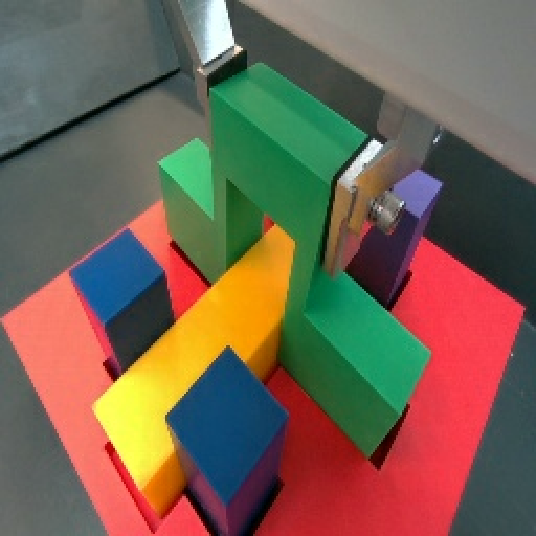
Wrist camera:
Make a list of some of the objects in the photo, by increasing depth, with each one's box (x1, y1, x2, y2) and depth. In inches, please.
- blue block: [168, 348, 289, 536], 4.3 in
- blue block: [69, 230, 174, 371], 5.3 in
- yellow block: [94, 226, 293, 515], 6.5 in
- purple block: [348, 170, 442, 308], 7.6 in
- red board: [2, 203, 523, 536], 7.8 in

